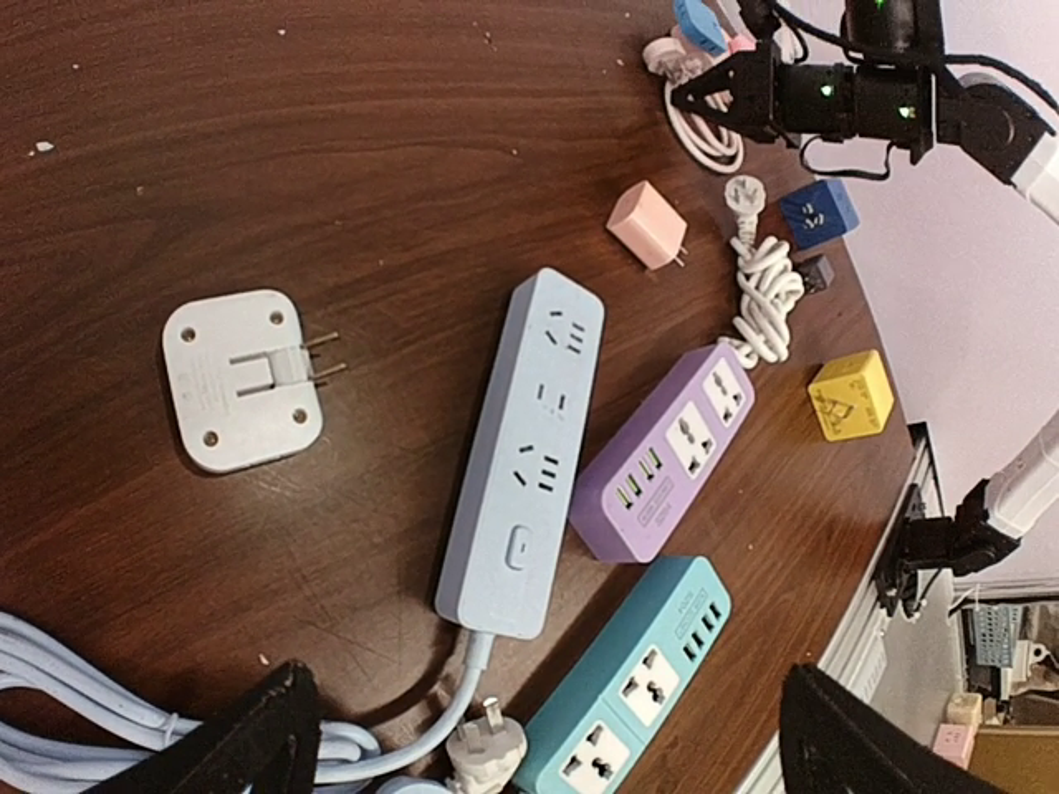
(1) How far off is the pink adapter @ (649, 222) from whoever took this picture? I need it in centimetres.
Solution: 33.0cm.
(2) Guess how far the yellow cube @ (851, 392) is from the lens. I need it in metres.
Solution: 0.441m.
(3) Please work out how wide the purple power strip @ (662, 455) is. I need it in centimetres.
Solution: 5.7cm.
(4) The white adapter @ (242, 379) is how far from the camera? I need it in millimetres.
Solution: 187mm.
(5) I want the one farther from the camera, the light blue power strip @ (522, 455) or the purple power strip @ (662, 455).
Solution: The purple power strip.
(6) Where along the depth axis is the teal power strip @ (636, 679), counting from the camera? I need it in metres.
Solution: 0.254m.
